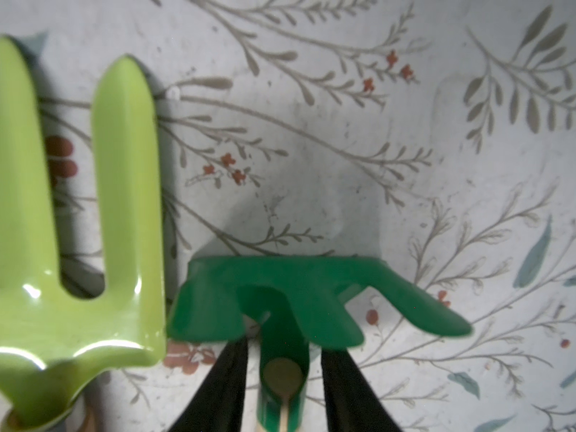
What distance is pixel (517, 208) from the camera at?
Approx. 10.5 cm.
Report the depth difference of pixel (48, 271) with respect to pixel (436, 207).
Approx. -2.7 cm.
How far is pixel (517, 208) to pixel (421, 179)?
Approx. 5.2 cm.
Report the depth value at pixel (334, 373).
Approx. 7.7 cm.
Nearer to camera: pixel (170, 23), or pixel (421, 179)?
Pixel (170, 23).
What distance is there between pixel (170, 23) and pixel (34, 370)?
Approx. 10.8 cm.
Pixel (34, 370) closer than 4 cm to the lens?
No.
